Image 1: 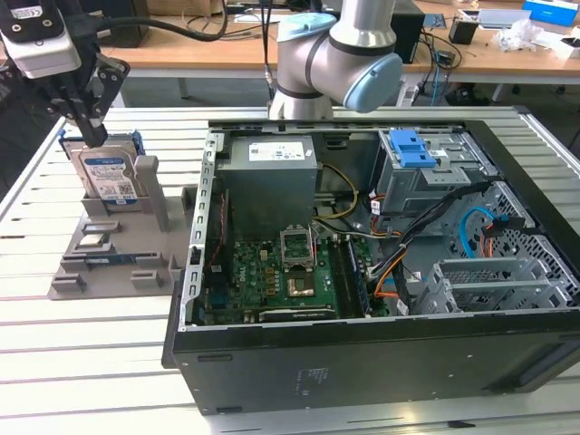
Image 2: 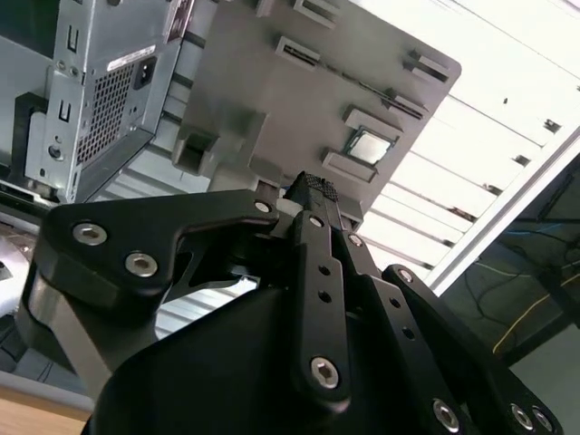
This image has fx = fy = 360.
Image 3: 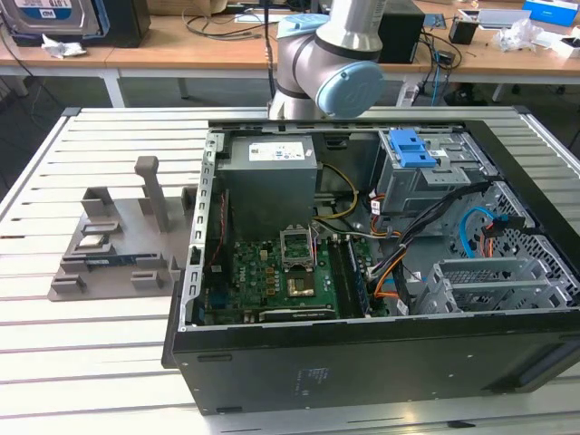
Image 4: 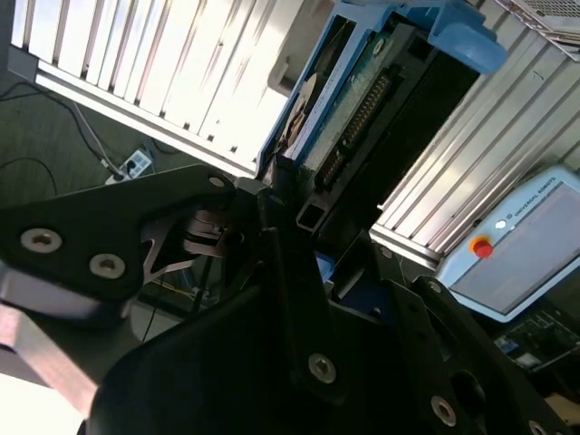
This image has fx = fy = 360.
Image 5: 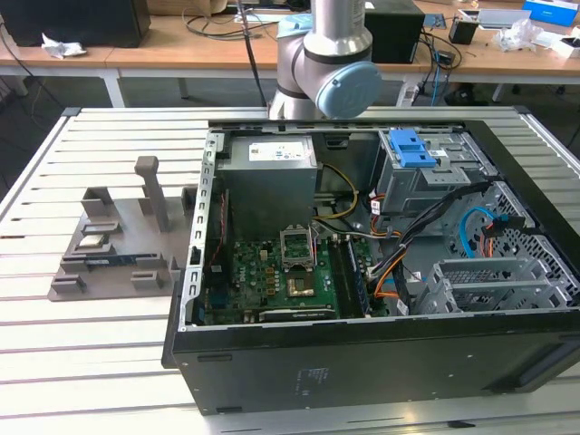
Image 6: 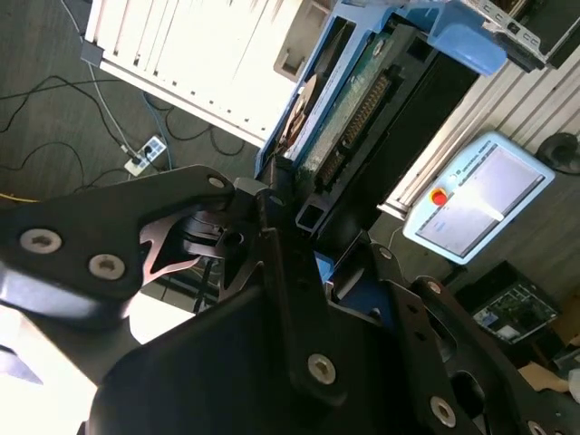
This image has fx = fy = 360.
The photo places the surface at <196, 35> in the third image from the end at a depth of 49.2 cm.
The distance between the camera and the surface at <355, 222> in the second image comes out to 36.8 cm.
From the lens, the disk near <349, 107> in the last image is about 12.3 cm away.
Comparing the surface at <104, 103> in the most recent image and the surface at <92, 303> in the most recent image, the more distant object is the surface at <104, 103> in the most recent image.
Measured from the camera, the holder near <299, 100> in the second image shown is 34.0 cm away.
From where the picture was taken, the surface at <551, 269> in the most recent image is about 205.5 cm away.
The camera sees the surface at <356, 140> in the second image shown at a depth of 35.0 cm.
